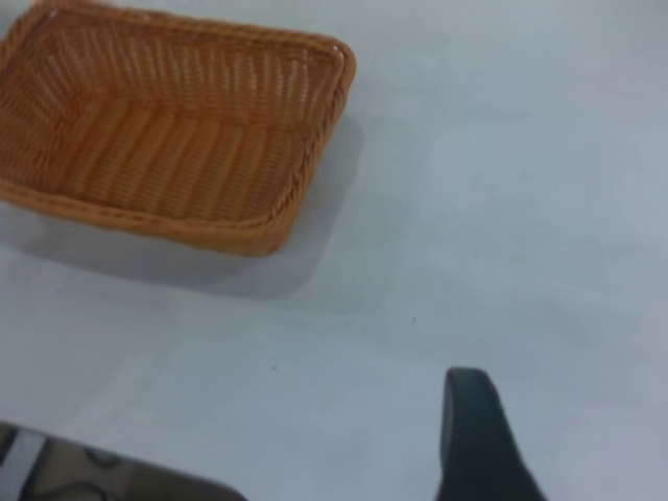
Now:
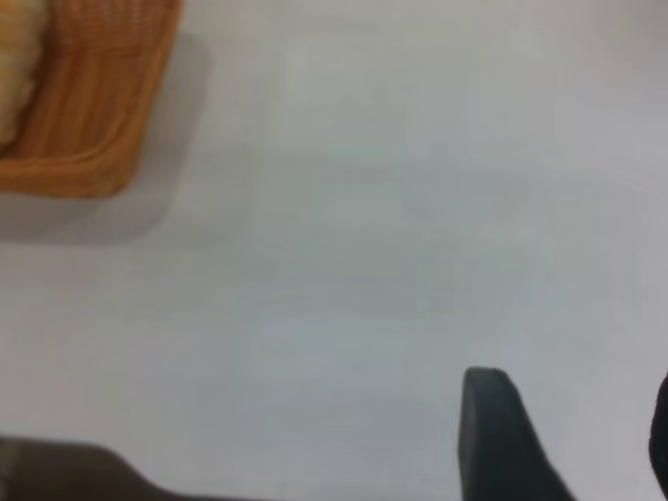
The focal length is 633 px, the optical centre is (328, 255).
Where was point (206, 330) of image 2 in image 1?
[339, 391]
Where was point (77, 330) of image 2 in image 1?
[224, 376]
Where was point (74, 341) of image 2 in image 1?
[220, 386]
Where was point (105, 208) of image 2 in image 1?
[259, 266]
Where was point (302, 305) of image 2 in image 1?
[432, 379]
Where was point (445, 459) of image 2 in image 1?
out of view
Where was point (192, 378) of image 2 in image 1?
[323, 436]
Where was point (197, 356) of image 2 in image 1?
[329, 415]
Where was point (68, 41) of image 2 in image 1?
[242, 115]
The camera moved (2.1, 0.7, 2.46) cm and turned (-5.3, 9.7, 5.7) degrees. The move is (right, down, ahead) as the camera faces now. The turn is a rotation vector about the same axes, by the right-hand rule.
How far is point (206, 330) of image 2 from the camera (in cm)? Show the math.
Match in image 1: (339, 391)
Lens distortion: small
Without the rotation = (339, 391) rotated by (5.3, -9.7, -5.7) degrees = (242, 335)
Shift in x = 242 − 206 = 36 px
Pixels from centre = 242 − 328 = -86 px
Depth = (focal length × move right − pixels from centre × move ahead) / shift = (633 × 2.1 − (-86) × 2.46) / 36 = (1329.3 − (-211.56)) / 36 = 1540.86 / 36 = 42.8 cm
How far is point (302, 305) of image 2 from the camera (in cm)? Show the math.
Match in image 1: (432, 379)
Lens distortion: small
Without the rotation = (432, 379) rotated by (5.3, -9.7, -5.7) degrees = (332, 312)
Shift in x = 332 − 302 = 30 px
Pixels from centre = 332 − 328 = 4 px
Depth = (focal length × move right − pixels from centre × move ahead) / shift = (633 × 2.1 − 4 × 2.46) / 30 = (1329.3 − 9.84) / 30 = 1319.46 / 30 = 44.0 cm
